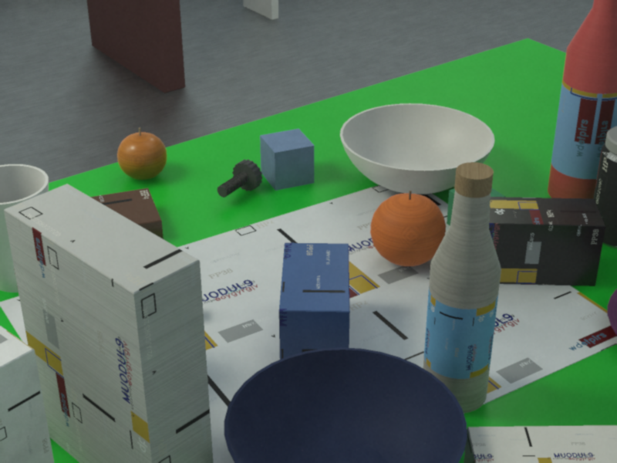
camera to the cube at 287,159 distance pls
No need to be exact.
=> Roughly 50 inches.
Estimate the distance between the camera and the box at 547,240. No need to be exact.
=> I'd say 42 inches.
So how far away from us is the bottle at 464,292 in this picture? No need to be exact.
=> I'd say 34 inches.
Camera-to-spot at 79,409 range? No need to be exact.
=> Depth: 32 inches.
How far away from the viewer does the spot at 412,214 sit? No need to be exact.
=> 43 inches, roughly.
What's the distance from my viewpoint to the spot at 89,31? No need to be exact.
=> The spot at 89,31 sits about 147 inches away.
